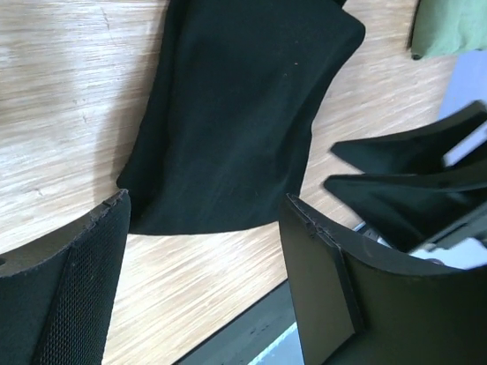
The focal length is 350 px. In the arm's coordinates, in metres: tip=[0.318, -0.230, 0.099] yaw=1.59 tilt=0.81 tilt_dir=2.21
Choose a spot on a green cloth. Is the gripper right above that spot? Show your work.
Green cloth: at (455, 18)
Where the gripper would land: (112, 138)
Gap right in the picture ≈ 0.429 m
Gap up in the picture ≈ 0.056 m
Picture right, in the arm's axes = (cos(yaw), sin(yaw)) = (cos(1.59), sin(1.59)) = (-0.019, 1.000)
Picture up, in the arm's axes = (-sin(yaw), cos(yaw)) = (-1.000, -0.019)
Move = gap right × picture right + gap up × picture up = 0.429 × (-0.019, 1.000) + 0.056 × (-1.000, -0.019) = (-0.064, 0.428) m
Target = tip + move = (0.318, -0.230) + (-0.064, 0.428) = (0.254, 0.198) m
Distance to move = √((-0.064)² + 0.428²) = 0.433 m
Lined up (within 0.02 m)? 0.433 ≥ 0.02, so no
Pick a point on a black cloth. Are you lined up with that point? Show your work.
Black cloth: at (258, 40)
Where the gripper would land: (112, 138)
Gap right in the picture ≈ 0.089 m
Gap up in the picture ≈ 0.053 m
Picture right, in the arm's axes = (cos(yaw), sin(yaw)) = (cos(1.59), sin(1.59)) = (-0.019, 1.000)
Picture up, in the arm's axes = (-sin(yaw), cos(yaw)) = (-1.000, -0.019)
Move = gap right × picture right + gap up × picture up = 0.089 × (-0.019, 1.000) + 0.053 × (-1.000, -0.019) = (-0.055, 0.088) m
Target = tip + move = (0.318, -0.230) + (-0.055, 0.088) = (0.263, -0.142) m
Distance to move = √((-0.055)² + 0.088²) = 0.104 m
Lined up (within 0.02 m)? 0.104 ≥ 0.02, so no
